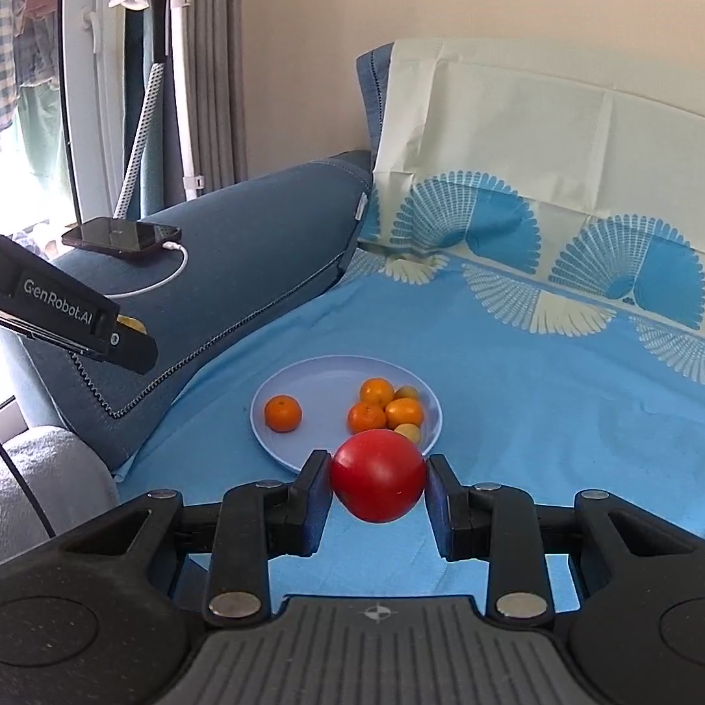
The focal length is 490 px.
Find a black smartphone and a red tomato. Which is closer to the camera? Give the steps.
Black smartphone: pixel (123, 238), depth ≈ 48.0 cm
Red tomato: pixel (379, 472), depth ≈ 12.4 cm
Compare the depths: 12.4 < 48.0
Closer: red tomato
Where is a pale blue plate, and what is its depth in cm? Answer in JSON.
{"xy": [325, 384], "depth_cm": 53.7}
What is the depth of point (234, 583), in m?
0.062
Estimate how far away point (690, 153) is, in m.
0.590
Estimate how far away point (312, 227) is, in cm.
70.5
